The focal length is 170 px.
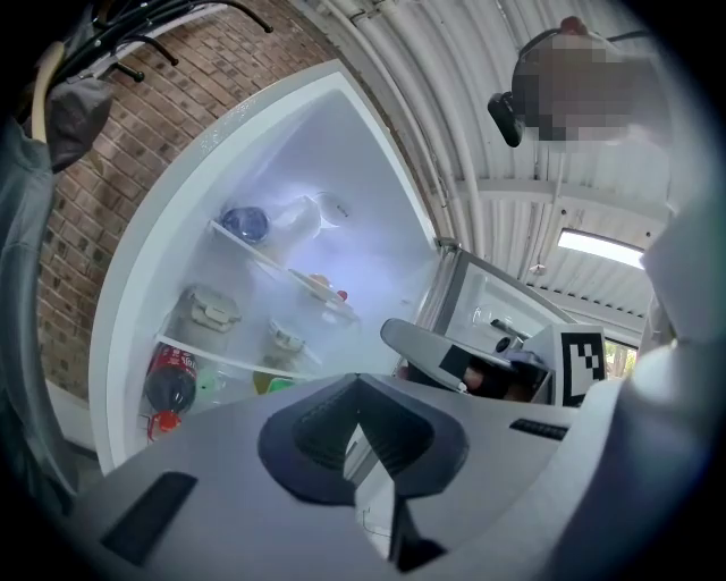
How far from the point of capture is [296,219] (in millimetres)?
379

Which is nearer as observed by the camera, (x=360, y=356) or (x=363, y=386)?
(x=363, y=386)

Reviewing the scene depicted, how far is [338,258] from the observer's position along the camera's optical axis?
0.669 metres

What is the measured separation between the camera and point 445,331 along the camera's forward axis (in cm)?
34.3

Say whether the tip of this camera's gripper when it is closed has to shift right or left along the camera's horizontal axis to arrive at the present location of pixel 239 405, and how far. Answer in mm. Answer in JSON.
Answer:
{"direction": "left", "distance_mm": 64}

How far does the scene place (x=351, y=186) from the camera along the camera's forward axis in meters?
0.319

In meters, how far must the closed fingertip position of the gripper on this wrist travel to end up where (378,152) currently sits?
0.296

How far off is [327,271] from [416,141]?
1.226 meters

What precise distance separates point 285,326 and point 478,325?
1.846 ft

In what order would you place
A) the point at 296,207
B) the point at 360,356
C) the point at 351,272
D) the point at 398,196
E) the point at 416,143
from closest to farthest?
the point at 398,196
the point at 296,207
the point at 360,356
the point at 351,272
the point at 416,143

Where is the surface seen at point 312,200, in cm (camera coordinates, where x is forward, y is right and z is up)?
(38.3, -11.9, 22.1)

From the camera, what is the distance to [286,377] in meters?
0.451

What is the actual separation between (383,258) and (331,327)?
27.4 cm

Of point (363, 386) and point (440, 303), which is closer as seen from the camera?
point (363, 386)

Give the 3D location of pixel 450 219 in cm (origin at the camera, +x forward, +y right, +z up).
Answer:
(160.3, 94.0, 74.5)

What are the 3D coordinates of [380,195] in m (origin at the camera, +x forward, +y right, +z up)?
(0.311, 0.038, 0.187)

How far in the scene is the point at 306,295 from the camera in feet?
2.143

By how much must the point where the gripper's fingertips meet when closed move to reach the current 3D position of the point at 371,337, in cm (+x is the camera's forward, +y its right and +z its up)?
(32.6, 1.9, -7.0)

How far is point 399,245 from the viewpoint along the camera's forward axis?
0.447m

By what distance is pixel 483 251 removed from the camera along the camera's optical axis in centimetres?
177.2

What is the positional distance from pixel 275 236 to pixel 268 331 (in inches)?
12.50

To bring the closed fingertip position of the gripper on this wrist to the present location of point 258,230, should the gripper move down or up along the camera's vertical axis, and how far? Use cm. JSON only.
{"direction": "up", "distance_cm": 16.3}

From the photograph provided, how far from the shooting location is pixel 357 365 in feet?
1.375

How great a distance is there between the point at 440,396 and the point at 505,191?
1865 mm

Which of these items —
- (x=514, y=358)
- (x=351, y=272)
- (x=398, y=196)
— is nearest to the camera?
(x=514, y=358)

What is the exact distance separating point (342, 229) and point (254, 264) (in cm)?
30.4

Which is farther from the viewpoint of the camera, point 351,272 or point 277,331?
point 351,272
